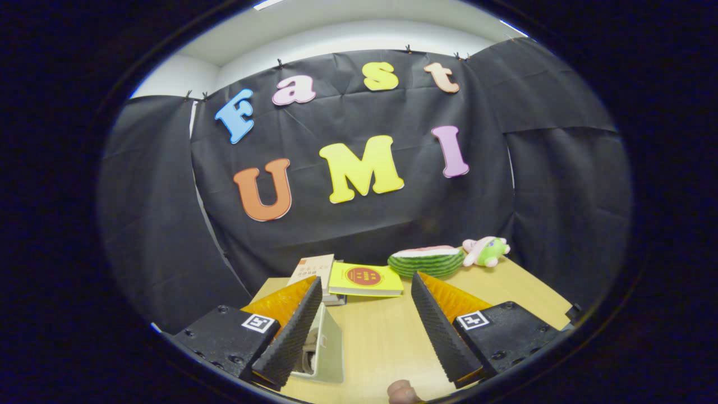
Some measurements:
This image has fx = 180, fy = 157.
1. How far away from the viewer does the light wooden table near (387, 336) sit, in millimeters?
about 406mm
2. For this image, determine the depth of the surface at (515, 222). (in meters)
about 0.852m
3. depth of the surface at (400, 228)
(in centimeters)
about 89.2cm
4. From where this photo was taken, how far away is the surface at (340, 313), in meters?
about 0.533m
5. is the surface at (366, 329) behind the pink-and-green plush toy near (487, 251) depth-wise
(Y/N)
N
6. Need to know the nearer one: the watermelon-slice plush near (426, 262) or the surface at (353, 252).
the watermelon-slice plush near (426, 262)
